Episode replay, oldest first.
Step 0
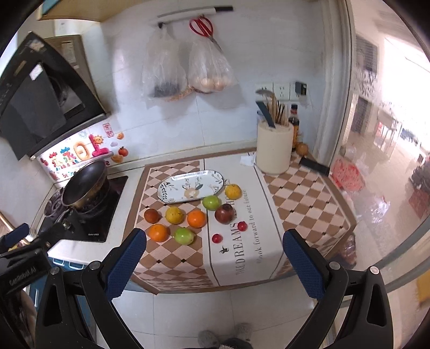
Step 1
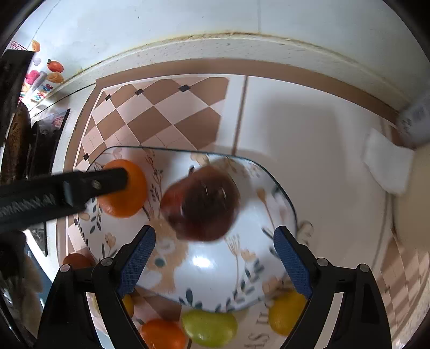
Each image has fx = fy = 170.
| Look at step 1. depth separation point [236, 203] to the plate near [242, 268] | 3.1 centimetres |
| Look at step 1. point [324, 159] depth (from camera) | 15.7 centimetres |
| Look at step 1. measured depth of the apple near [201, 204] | 10.9 centimetres |
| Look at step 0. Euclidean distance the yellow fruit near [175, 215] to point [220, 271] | 24.2 centimetres |
